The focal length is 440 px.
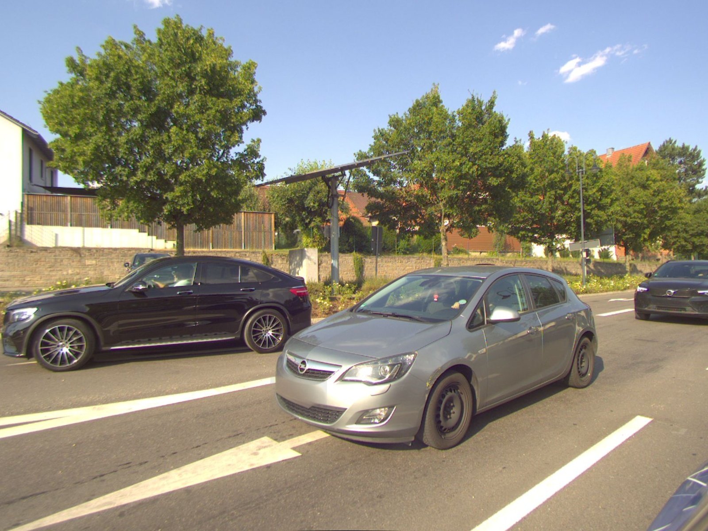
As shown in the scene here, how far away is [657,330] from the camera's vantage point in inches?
382

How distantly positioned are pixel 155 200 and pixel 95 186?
171 cm

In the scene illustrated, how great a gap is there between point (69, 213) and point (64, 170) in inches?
670

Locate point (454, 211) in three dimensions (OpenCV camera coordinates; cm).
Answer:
(369, -193, 1623)

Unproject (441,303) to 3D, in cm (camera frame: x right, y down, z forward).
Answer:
(110, 46, 554)

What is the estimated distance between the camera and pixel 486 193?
17505mm

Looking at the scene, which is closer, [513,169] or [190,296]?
[190,296]

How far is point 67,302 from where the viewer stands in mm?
5981

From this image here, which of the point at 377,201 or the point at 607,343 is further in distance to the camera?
the point at 377,201

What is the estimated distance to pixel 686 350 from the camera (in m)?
7.44

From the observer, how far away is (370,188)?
1809 centimetres

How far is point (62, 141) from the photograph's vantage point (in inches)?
429

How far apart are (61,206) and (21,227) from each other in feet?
7.59

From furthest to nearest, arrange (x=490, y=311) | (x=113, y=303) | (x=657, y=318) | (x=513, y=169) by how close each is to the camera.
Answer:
(x=513, y=169), (x=657, y=318), (x=113, y=303), (x=490, y=311)

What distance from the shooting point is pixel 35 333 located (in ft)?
18.9

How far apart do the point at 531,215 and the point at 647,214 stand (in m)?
13.9

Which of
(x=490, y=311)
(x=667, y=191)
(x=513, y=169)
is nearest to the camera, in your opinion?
(x=490, y=311)

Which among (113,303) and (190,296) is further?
(190,296)

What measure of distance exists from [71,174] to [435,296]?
13515 millimetres

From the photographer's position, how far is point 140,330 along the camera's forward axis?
6.45 metres

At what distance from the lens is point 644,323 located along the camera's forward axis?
1081cm

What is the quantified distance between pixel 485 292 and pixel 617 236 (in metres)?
31.0

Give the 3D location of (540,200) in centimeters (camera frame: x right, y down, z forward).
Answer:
(1039, -351, 2463)
